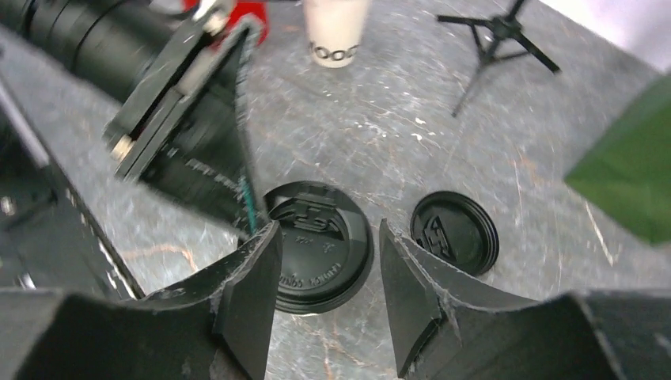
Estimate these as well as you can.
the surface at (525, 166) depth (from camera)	40.3 cm
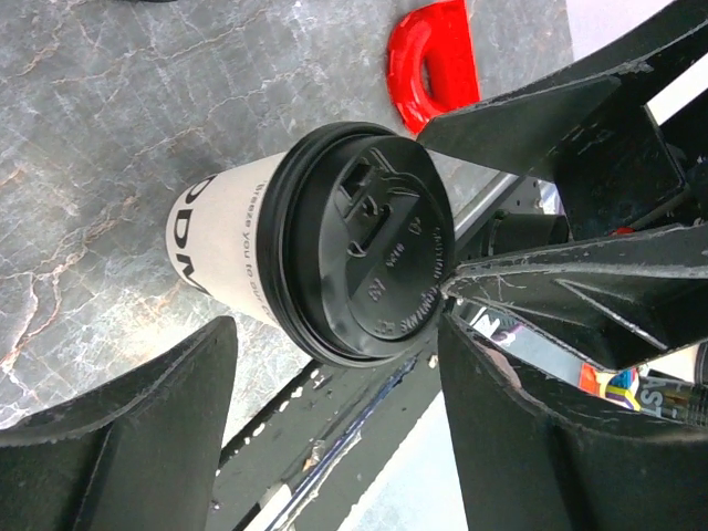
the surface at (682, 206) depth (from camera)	18.4 cm
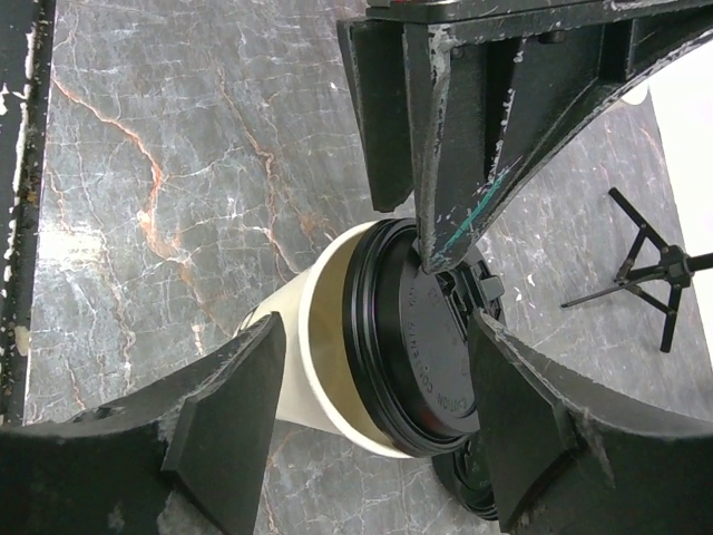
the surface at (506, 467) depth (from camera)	10.3 cm
